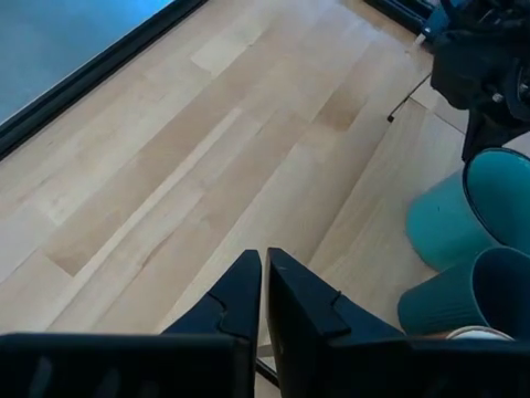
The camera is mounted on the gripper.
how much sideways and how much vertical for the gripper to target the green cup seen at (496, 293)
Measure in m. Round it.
Right 0.22 m, then down 0.12 m.
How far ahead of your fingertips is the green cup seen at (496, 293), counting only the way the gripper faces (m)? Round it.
0.16 m.
